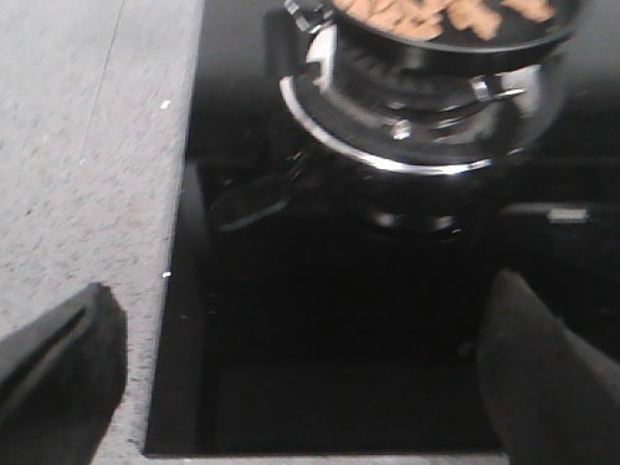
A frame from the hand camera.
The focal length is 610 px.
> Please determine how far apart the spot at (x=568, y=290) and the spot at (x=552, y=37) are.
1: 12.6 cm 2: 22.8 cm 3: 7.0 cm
1
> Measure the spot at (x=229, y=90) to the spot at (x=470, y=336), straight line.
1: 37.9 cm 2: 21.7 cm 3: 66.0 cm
2
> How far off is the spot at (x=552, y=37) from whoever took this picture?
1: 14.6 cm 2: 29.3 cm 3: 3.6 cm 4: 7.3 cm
2
